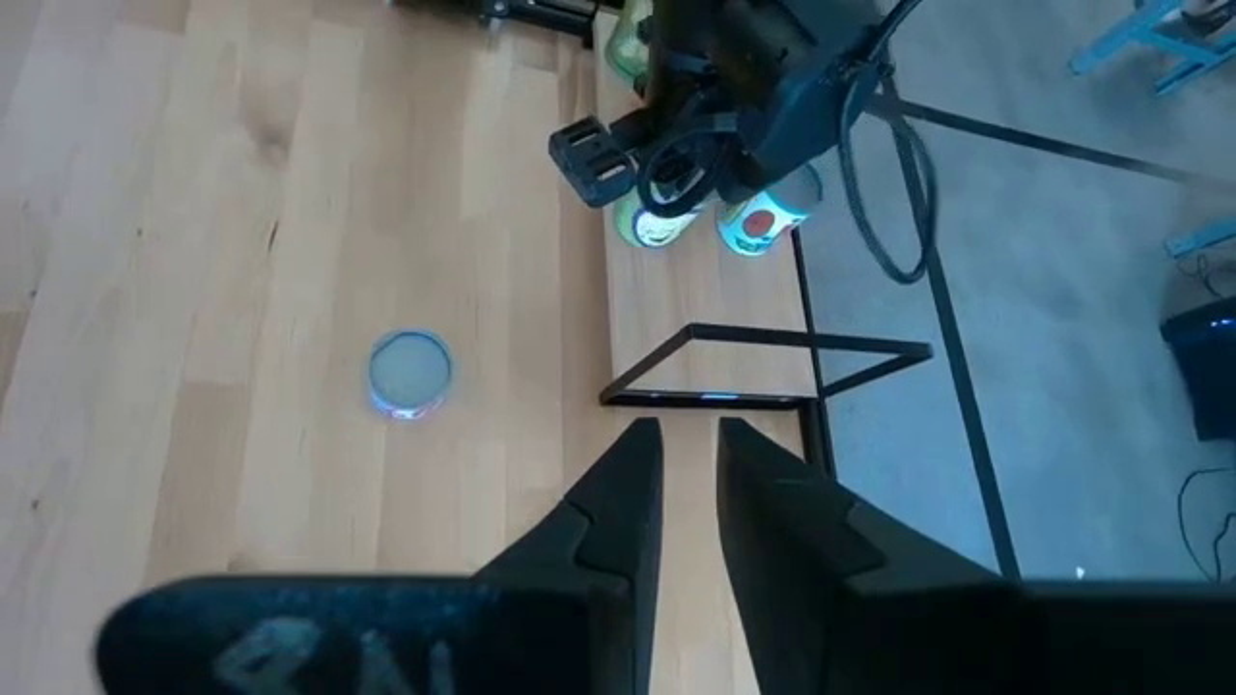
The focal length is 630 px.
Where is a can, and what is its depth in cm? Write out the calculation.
Position in the image: (754, 221)
Edges: (725, 240), (821, 190)
Apparent size = √((821 - 725)² + (240 - 190)²) = 108 px
Physical size ≈ 9.6 cm
Depth = focal length × physical size / apparent size = 630 × 9.6 / 108 = 56.0 cm
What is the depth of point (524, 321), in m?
0.552
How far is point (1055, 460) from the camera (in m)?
1.944
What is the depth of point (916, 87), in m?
2.386
